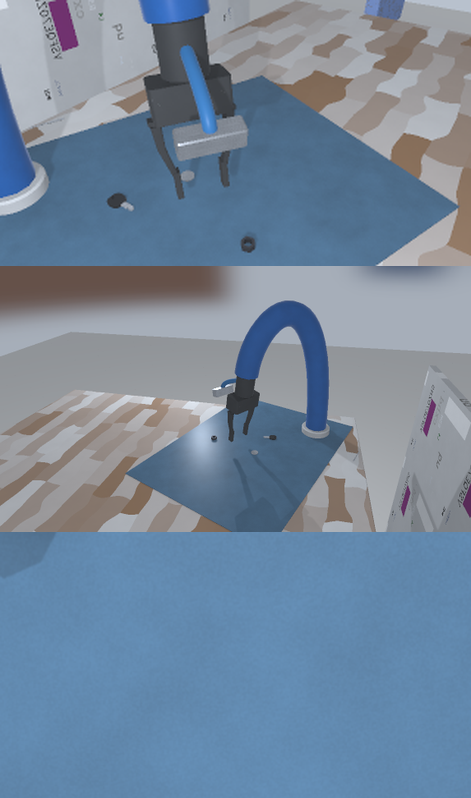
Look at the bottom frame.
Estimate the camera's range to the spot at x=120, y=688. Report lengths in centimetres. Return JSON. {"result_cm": 15.2}
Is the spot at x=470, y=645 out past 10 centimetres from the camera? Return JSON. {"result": true}
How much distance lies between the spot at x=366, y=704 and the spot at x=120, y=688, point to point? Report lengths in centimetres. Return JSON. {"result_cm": 5.7}
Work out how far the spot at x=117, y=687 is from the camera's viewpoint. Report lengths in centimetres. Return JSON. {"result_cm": 15.1}
